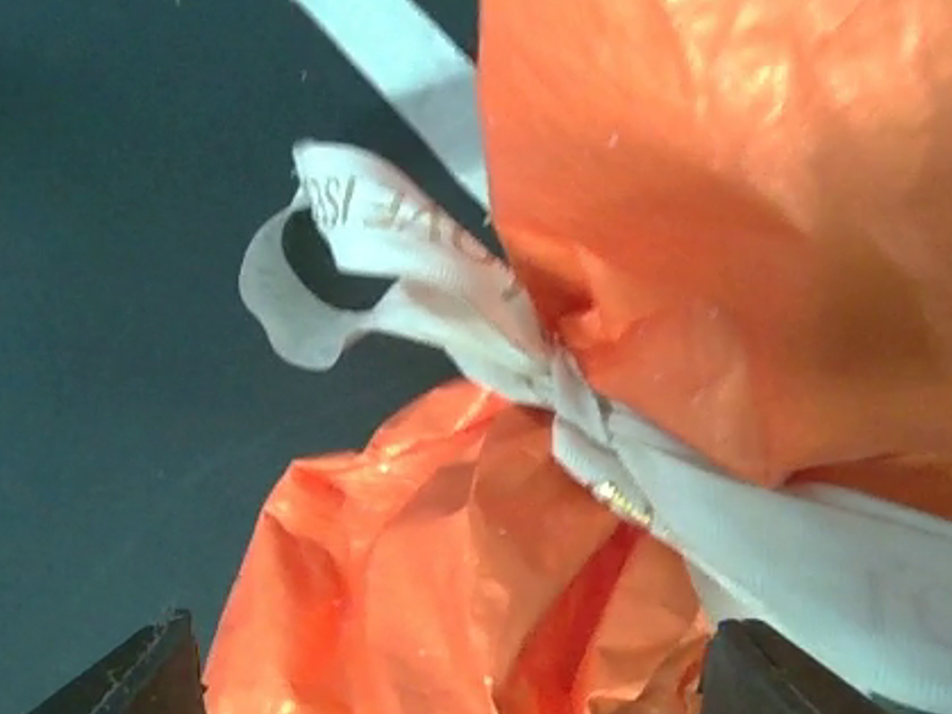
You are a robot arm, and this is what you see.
Tell me how much farther the gripper must advance to line up with the crinkled orange paper @ 453,669. A rough figure will do. Spell it out.
thirty-five millimetres

Is the gripper pointing at the crinkled orange paper @ 453,669 tightly enough, meaning within 50 millimetres? Reply YES or NO.
YES

